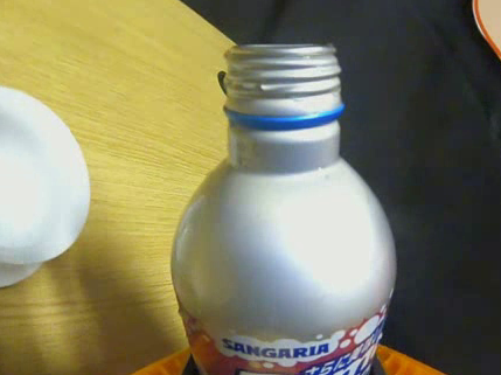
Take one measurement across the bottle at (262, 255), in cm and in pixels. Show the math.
Physical size ~ 5.2 cm
Edges: (173, 255), (394, 255)
Apparent size = 394 - 173 = 221 px
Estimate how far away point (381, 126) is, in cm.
49.2
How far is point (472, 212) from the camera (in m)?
0.406
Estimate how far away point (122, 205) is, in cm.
27.4
